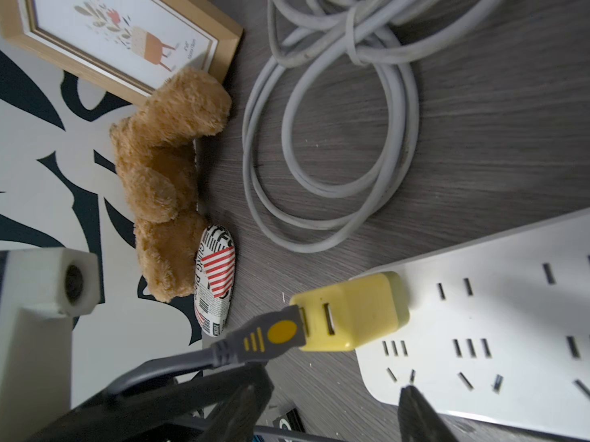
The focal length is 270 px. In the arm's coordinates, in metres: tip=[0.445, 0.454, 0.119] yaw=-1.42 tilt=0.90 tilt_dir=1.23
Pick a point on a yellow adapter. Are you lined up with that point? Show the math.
Yellow adapter: at (355, 310)
Where the gripper would land, going straight down: (423, 345)
Gap right in the image ≈ -0.010 m
Gap up in the image ≈ 0.022 m
Image right, in the arm's axes = (cos(yaw), sin(yaw)) = (cos(-1.42), sin(-1.42)) = (0.150, -0.989)
Image up, in the arm's axes = (-sin(yaw), cos(yaw)) = (0.989, 0.150)
Move = gap right × image right + gap up × image up = -0.010 × (0.150, -0.989) + 0.022 × (0.989, 0.150) = (0.020, 0.013) m
New position = tip + move = (0.445, 0.454) + (0.020, 0.013) = (0.465, 0.467) m
Distance to move = √(0.020² + 0.013²) = 0.024 m
Lined up (within 0.02 m)? 0.024 ≥ 0.02, so no
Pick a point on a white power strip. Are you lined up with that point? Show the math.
White power strip: at (567, 331)
Where the gripper would land, going straight down: (423, 345)
Gap right in the image ≈ 0.054 m
Gap up in the image ≈ 0.022 m
Image right, in the arm's axes = (cos(yaw), sin(yaw)) = (cos(-1.42), sin(-1.42)) = (0.150, -0.989)
Image up, in the arm's axes = (-sin(yaw), cos(yaw)) = (0.989, 0.150)
Move = gap right × image right + gap up × image up = 0.054 × (0.150, -0.989) + 0.022 × (0.989, 0.150) = (0.030, -0.050) m
New position = tip + move = (0.445, 0.454) + (0.030, -0.050) = (0.475, 0.404) m
Distance to move = √(0.030² + (-0.050)²) = 0.058 m
Lined up (within 0.02 m)? 0.058 ≥ 0.02, so no
